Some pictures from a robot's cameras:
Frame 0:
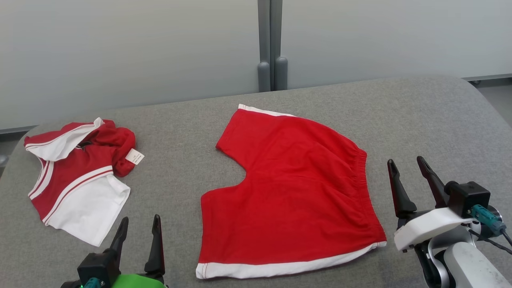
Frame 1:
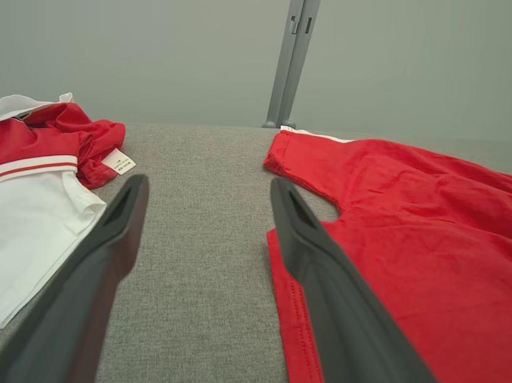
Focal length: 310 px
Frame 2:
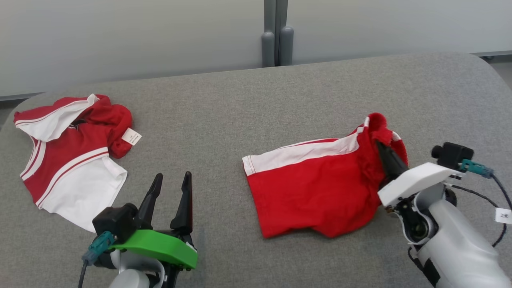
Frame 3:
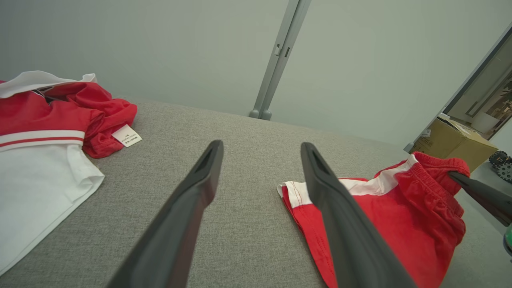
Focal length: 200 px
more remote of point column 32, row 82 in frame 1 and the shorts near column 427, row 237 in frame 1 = point column 32, row 82 in frame 1
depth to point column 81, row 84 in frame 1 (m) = 0.583
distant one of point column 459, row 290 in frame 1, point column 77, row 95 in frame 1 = point column 77, row 95 in frame 1
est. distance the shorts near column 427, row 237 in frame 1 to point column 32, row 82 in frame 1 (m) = 0.708
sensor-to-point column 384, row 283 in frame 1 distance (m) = 0.247
